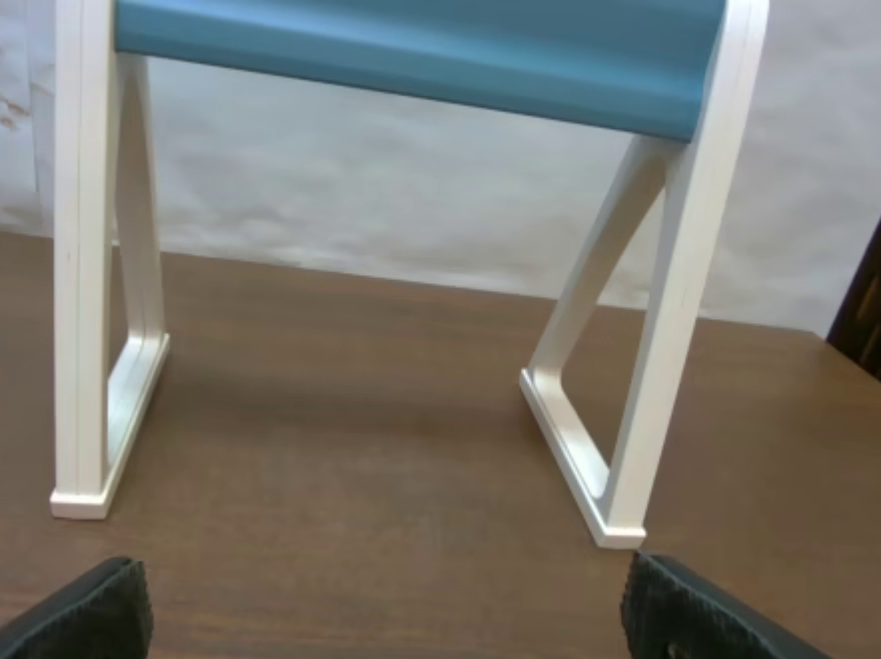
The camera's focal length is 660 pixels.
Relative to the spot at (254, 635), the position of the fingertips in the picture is higher.
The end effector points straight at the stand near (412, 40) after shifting 0.006 m to the right and 0.063 m up.
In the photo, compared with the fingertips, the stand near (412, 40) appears higher.
